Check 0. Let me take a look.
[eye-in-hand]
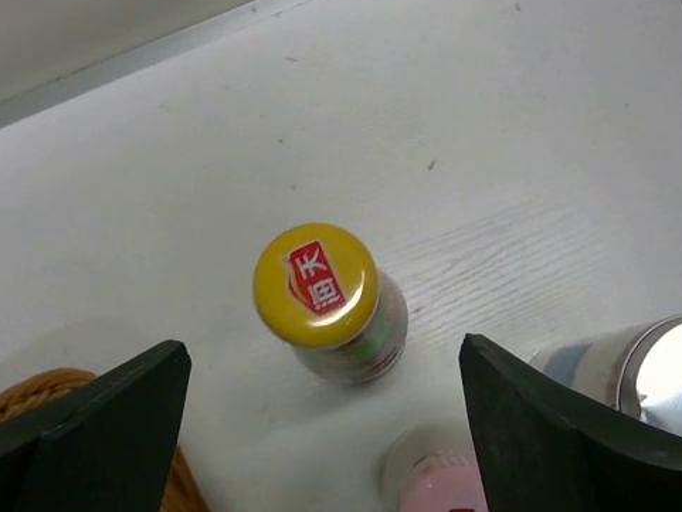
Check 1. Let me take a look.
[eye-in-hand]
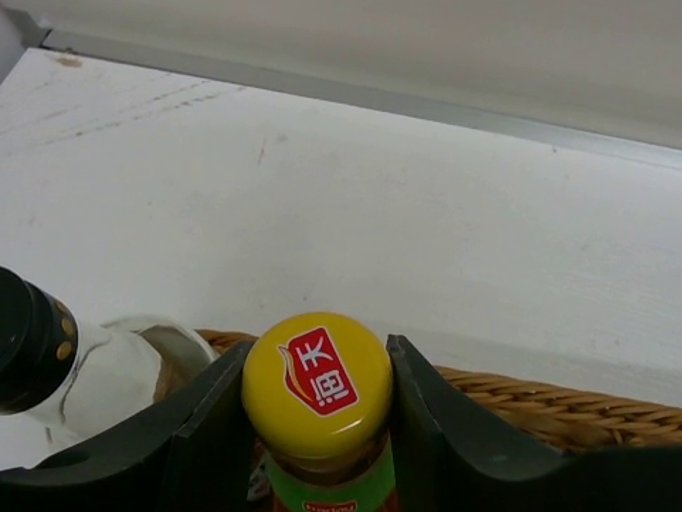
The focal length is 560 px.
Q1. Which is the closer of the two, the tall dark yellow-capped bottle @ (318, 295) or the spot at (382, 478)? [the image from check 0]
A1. The tall dark yellow-capped bottle @ (318, 295), I think.

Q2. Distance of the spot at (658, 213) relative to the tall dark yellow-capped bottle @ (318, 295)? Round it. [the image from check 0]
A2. 0.28m or so.

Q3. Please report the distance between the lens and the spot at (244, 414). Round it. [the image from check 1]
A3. It's about 0.12m away.

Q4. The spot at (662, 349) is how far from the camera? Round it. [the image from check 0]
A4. 0.17m from the camera.

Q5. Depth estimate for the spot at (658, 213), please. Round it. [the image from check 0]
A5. Its depth is about 0.33m.

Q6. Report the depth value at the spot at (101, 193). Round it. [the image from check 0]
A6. Roughly 0.36m from the viewpoint.

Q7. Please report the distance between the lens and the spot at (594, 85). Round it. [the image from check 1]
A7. 0.41m or so.

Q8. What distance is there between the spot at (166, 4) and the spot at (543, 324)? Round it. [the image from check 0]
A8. The distance is about 0.32m.

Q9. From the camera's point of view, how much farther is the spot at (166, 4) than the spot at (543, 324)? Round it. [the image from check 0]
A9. by 0.06m

